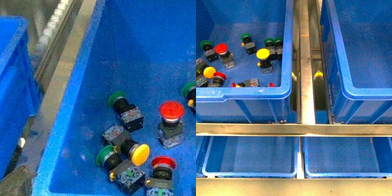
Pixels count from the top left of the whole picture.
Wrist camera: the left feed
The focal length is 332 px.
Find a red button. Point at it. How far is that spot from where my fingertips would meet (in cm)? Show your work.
Where the fingertips would meet: at (161, 175), depth ≈ 10.2 cm
Red button: at (170, 110), depth ≈ 51.8 cm
Ahead = object depth − fingertip depth = 51.8 − 10.2 = 41.6 cm
Right of the fingertips ≈ 5.1 cm
Down from the fingertips ≈ -1.4 cm
Total distance = √(ahead² + right² + down²) = √(41.6² + 5.1² + (-1.4)²) = 41.9 cm
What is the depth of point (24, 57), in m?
0.515
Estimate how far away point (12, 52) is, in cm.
46.7
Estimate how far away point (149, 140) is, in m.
0.561
